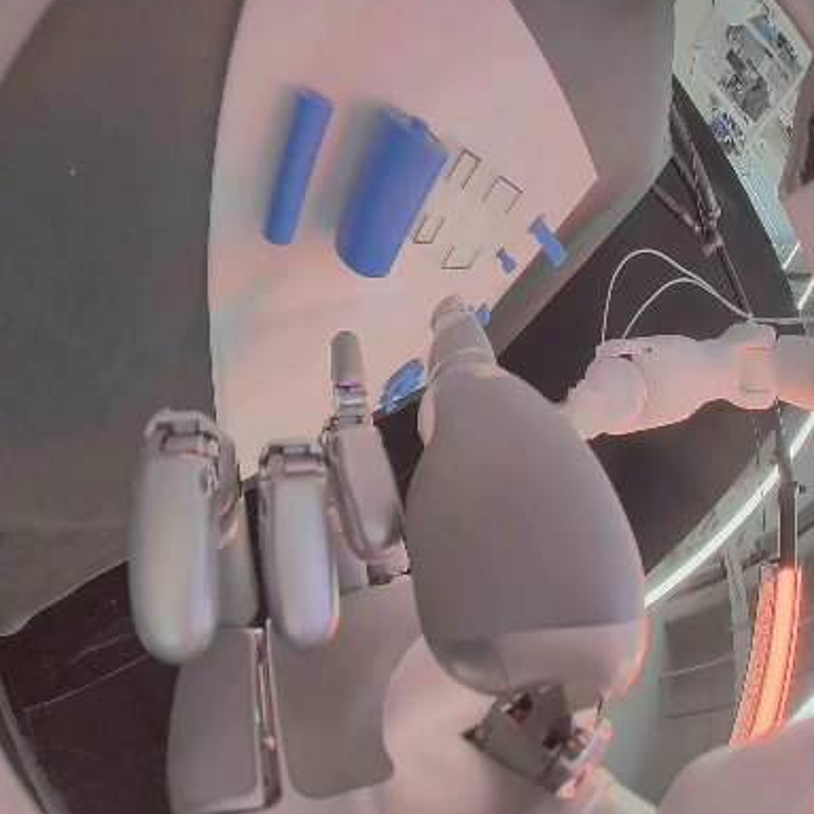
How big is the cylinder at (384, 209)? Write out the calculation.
True size: about 6.3 cm
Edge pixels: (360, 274), (419, 120)
Size in pixels = sqrt((419 - 360)^2 + (274 - 120)^2) = 165 px
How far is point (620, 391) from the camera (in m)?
0.329
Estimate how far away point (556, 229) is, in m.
0.328
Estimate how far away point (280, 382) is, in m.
0.212
